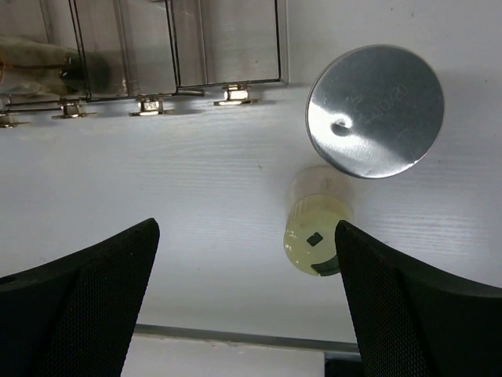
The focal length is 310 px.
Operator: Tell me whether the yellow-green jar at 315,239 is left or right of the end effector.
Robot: Relative to the end effector, the yellow-green jar at 315,239 falls on the right.
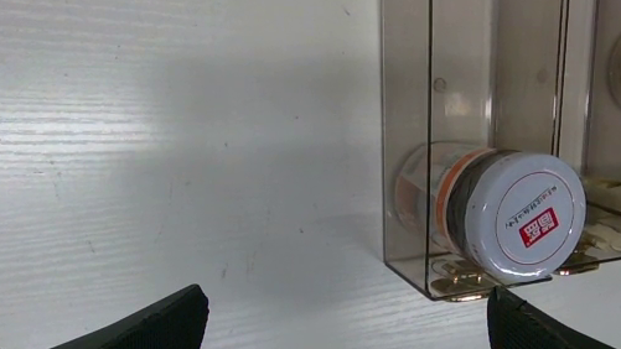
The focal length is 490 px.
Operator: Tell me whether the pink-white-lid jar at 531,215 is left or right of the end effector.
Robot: Relative to the end effector, the pink-white-lid jar at 531,215 falls on the right.
